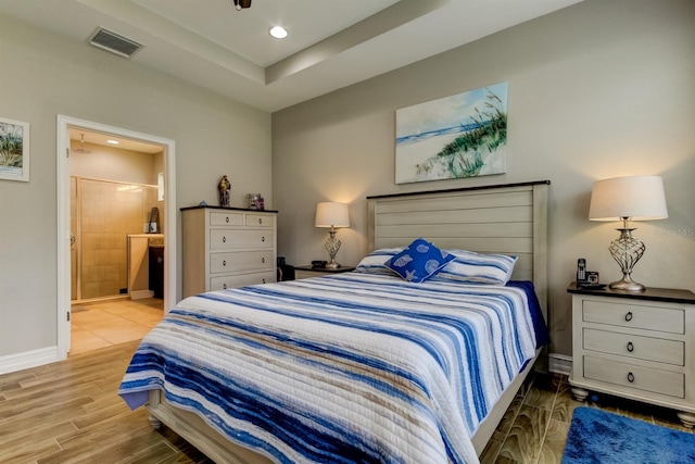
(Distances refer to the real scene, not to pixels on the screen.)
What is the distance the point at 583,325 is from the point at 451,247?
1.15 metres

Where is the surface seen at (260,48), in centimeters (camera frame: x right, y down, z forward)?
(-87, -184, 338)

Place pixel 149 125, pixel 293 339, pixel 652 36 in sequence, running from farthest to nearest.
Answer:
pixel 149 125 > pixel 652 36 > pixel 293 339

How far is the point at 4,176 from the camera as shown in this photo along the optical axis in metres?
2.61

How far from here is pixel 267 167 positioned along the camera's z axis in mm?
4695

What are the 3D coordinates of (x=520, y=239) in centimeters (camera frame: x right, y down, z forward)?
(137, 6, 268)

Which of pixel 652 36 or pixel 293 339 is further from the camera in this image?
pixel 652 36

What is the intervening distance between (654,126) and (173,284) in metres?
4.37

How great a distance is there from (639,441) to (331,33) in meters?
3.60

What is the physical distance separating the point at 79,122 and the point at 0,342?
188 centimetres

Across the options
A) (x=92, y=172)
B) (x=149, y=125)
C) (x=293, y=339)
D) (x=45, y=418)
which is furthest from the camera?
(x=92, y=172)

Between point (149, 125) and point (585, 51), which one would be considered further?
point (149, 125)

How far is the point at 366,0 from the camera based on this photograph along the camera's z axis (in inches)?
107

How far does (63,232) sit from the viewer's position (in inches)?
114

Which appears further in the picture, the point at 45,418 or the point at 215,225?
the point at 215,225

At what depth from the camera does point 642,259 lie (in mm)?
2297

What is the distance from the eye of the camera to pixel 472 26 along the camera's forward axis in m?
2.77

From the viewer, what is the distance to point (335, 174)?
403 cm

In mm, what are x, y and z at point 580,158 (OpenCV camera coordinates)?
(1733, -550, 2518)

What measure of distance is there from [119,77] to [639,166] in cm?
441

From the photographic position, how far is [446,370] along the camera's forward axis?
1.11 metres

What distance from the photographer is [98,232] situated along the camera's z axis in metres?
5.62

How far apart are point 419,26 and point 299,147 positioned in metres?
2.13
